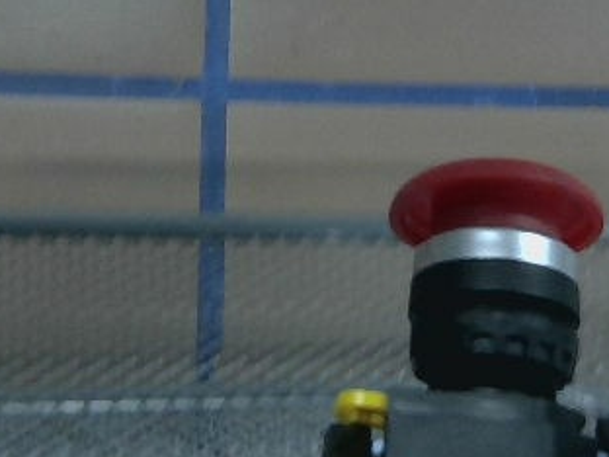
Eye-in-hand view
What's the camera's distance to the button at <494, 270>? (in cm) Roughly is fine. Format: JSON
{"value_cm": 15}
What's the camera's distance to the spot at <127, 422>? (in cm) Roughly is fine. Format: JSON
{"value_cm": 35}
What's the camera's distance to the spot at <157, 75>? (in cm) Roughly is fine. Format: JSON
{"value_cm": 36}
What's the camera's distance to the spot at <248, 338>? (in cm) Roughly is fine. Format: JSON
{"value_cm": 35}
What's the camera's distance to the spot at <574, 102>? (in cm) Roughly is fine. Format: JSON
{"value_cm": 37}
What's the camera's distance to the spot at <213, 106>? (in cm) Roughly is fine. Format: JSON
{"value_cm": 36}
